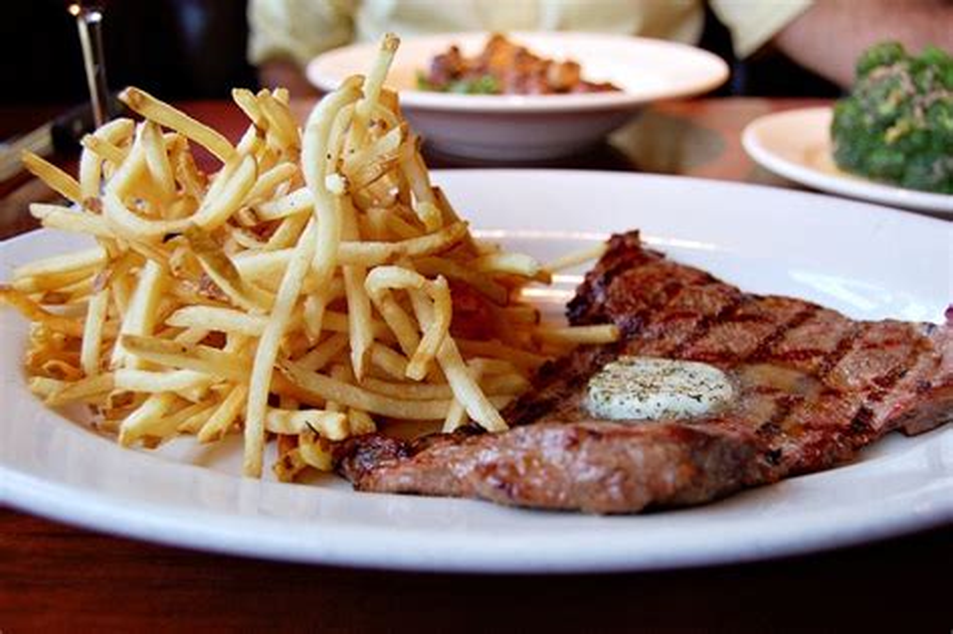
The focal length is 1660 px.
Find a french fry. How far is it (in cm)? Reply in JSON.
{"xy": [177, 121], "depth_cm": 57.8}
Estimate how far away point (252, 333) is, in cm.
55.7
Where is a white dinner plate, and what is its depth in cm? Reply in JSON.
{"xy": [533, 109], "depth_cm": 83.1}
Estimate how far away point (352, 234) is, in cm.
57.0
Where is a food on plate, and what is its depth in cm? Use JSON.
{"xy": [505, 73], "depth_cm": 96.0}
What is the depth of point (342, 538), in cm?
46.6
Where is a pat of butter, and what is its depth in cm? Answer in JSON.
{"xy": [656, 389], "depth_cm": 56.3}
